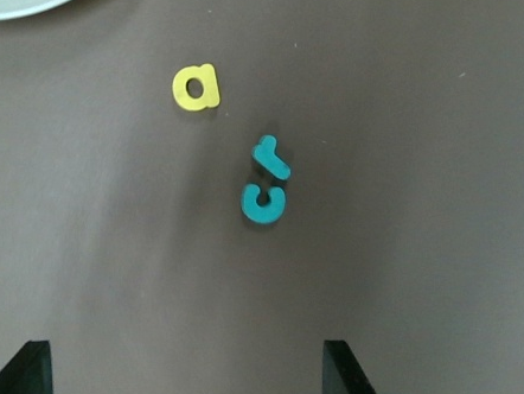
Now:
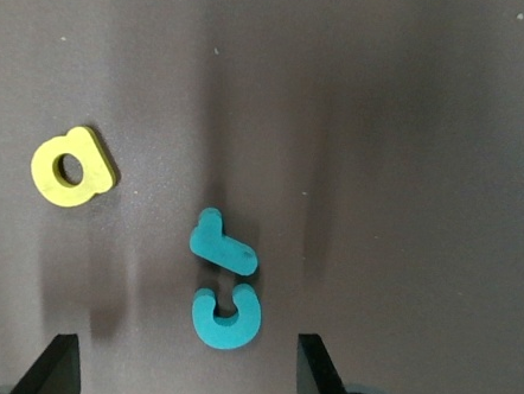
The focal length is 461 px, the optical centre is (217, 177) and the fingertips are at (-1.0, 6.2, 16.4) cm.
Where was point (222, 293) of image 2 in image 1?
[262, 188]
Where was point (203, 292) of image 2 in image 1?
[252, 184]
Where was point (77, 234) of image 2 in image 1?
[186, 129]
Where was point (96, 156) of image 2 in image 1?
[214, 84]
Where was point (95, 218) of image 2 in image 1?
[199, 122]
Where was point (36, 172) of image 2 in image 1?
[175, 84]
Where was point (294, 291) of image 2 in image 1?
[307, 198]
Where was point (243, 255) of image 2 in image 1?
[283, 167]
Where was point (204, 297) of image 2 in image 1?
[253, 187]
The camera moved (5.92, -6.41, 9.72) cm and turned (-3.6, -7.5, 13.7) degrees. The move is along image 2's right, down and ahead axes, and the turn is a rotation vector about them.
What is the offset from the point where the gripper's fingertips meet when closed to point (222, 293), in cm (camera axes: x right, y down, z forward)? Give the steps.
In image 1: (262, 188)
Lens distortion: small
Without the rotation = (262, 188) rotated by (3.6, 7.5, -13.7) degrees = (321, 141)
Disparity in y = 141 - 293 = -152 px
Pixels from centre = 141 - 177 = -36 px
Depth = (focal length * move down - pixels from centre * move ahead) / disparity = (461 * (-6.41) - (-36) * 9.72) / (-152) = (-2955.01 - (-349.92)) / (-152) = -2605.09 / (-152) = 17.1 cm
Right of the camera = (x - centre x) * depth / focal length = (222 - 217) * 17.1 / 461 = 0.2 cm
Down from the camera = (y - centre y) * depth / focal length = (293 - 177) * 17.1 / 461 = 4.3 cm
Offset = (right, down, depth) - fingertips = (0.2, 4.3, 17.1) - (-1.0, 6.2, 16.4) = (1.2, -1.9, 0.7) cm
Would closing now pinch that exact spot? maybe
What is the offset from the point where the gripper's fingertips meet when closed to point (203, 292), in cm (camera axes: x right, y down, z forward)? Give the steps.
In image 1: (252, 184)
Lens distortion: small
Without the rotation = (252, 184) rotated by (3.6, 7.5, -13.7) degrees = (310, 139)
Disparity in y = 139 - 292 = -153 px
Pixels from centre = 139 - 177 = -38 px
Depth = (focal length * move down - pixels from centre * move ahead) / disparity = (461 * (-6.41) - (-38) * 9.72) / (-153) = (-2955.01 - (-369.36)) / (-153) = -2585.65 / (-153) = 16.9 cm
Right of the camera = (x - centre x) * depth / focal length = (203 - 217) * 16.9 / 461 = -0.5 cm
Down from the camera = (y - centre y) * depth / focal length = (292 - 177) * 16.9 / 461 = 4.2 cm
Offset = (right, down, depth) - fingertips = (-0.5, 4.2, 16.9) - (-1.0, 6.2, 16.4) = (0.5, -2.0, 0.5) cm
Would closing now pinch that exact spot? no
